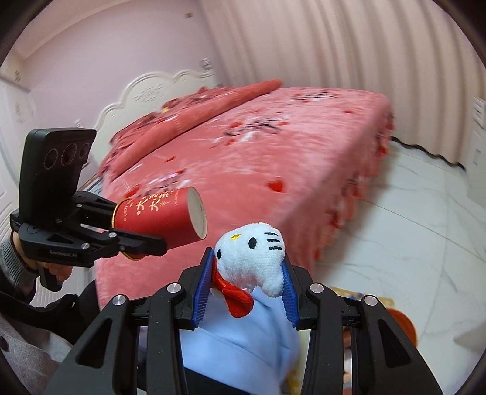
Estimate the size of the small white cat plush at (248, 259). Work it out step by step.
Real span ≈ 4.2 cm
Opposite edges: (247, 290), (251, 223)
Span in pixels = √((251 − 247)² + (290 − 223)²) = 67 px
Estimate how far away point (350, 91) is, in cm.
93.6
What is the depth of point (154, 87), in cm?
175.9
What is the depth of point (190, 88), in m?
2.042
